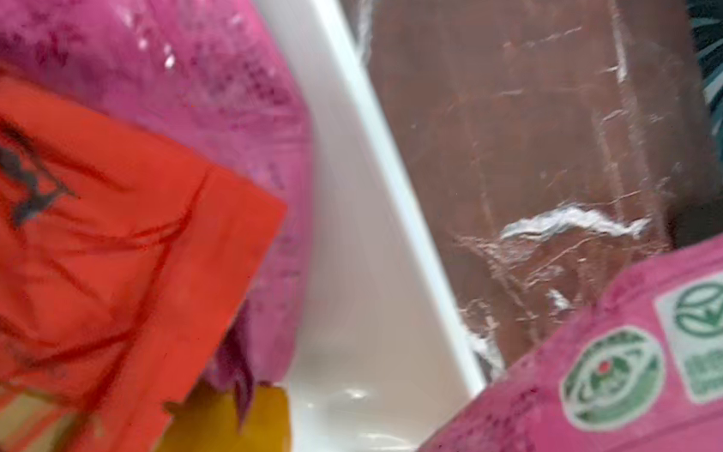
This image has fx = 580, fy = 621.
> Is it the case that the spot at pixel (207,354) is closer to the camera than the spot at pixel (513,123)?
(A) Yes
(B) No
(A) Yes
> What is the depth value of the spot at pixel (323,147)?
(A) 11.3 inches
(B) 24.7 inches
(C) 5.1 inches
(C) 5.1 inches
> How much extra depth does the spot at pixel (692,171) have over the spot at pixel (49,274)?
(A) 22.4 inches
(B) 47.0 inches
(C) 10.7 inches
(C) 10.7 inches
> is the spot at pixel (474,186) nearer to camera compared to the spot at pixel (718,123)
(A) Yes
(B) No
(A) Yes
